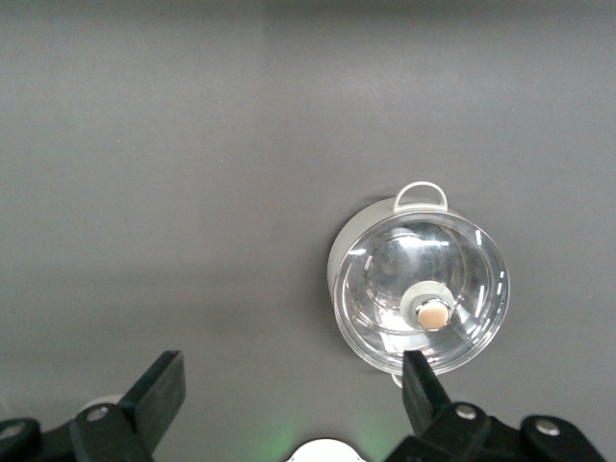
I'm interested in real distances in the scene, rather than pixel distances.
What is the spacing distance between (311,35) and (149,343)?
1.921ft

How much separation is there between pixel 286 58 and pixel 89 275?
491 millimetres

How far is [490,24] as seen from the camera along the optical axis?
0.555 meters

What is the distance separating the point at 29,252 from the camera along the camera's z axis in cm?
63.0

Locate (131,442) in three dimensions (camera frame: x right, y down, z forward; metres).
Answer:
(-0.044, 0.051, 0.090)

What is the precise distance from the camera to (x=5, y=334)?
66.2 cm

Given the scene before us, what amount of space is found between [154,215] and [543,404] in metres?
0.788

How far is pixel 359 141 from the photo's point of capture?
0.592 meters

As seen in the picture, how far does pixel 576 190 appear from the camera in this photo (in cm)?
60.9

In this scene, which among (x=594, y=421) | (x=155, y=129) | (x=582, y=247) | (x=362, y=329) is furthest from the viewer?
(x=594, y=421)

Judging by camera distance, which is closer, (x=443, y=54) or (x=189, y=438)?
(x=443, y=54)

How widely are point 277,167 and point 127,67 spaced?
27.4 cm

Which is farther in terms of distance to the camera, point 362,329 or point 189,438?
point 189,438

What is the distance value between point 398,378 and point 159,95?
2.078ft

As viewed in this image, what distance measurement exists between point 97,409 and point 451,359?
513 millimetres

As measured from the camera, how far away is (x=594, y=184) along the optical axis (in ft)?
1.990

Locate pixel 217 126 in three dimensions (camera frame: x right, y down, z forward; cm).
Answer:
(-14.7, -16.7, 58.6)

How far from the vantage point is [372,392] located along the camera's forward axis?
0.690 metres

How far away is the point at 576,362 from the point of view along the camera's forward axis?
0.678 metres

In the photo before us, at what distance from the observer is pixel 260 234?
24.56 inches

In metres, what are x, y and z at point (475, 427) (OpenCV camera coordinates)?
(0.044, 0.052, 0.098)

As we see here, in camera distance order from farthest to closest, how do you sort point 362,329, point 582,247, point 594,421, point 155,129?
point 594,421
point 582,247
point 155,129
point 362,329
